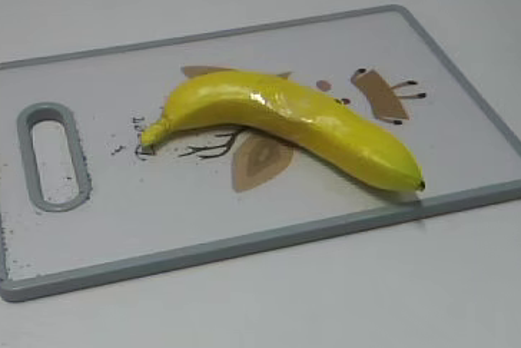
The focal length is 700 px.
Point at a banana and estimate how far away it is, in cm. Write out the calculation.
Location: (281, 108)
Opposite edges: (166, 103), (405, 146)
Apparent size = sqrt((405 - 166)^2 + (146 - 103)^2) = 243 px
Real size: about 15.4 cm
Depth = focal length * real size / apparent size = 700 * 15.4 / 243 = 44.4 cm
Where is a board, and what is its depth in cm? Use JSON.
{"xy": [90, 212], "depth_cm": 43.4}
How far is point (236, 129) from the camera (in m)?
0.480
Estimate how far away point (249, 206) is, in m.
0.434
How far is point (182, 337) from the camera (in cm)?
38.2
